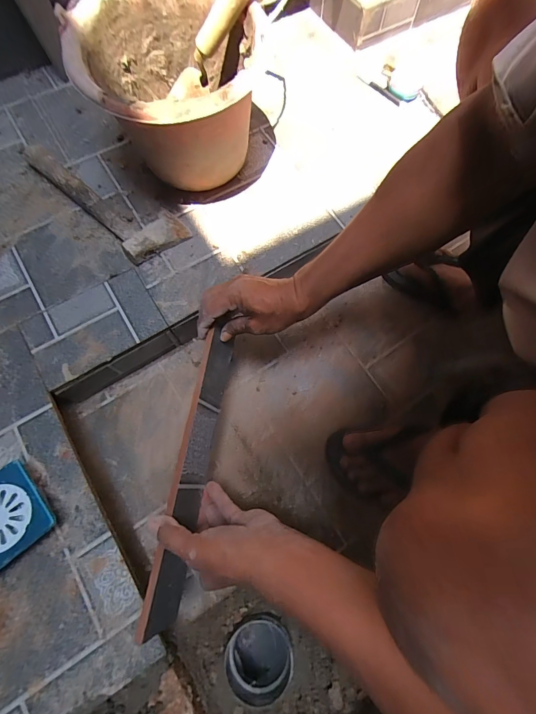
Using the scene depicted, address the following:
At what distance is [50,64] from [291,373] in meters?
0.80

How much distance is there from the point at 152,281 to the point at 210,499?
0.35 meters

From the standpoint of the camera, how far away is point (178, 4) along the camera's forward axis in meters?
0.54

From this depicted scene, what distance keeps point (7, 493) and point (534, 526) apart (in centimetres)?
54.7

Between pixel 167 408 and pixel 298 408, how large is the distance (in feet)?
0.73

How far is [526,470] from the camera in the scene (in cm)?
17.0

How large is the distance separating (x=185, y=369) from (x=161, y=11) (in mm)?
583

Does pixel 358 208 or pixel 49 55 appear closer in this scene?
pixel 358 208

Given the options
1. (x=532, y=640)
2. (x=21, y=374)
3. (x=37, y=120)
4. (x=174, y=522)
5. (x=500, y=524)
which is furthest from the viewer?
(x=37, y=120)

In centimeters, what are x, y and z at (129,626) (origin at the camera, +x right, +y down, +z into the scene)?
(-16.6, 32.8, 43.8)

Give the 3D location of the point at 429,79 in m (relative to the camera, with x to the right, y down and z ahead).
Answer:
(0.444, -0.758, 0.895)

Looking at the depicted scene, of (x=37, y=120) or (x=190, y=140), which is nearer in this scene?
(x=190, y=140)

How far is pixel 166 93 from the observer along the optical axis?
0.63 m

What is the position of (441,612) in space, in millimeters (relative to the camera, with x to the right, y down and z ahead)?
(79, 115, 153)

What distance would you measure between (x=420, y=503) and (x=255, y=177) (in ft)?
2.06

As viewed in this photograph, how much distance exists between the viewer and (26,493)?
45.4cm

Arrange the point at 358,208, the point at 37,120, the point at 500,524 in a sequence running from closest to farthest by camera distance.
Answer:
1. the point at 500,524
2. the point at 358,208
3. the point at 37,120

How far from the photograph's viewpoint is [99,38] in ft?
1.68

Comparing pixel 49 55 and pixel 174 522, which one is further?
pixel 49 55

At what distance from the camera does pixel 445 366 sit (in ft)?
1.99

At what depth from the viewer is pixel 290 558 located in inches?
13.12

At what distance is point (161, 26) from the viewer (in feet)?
1.84

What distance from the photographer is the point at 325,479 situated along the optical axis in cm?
56.1
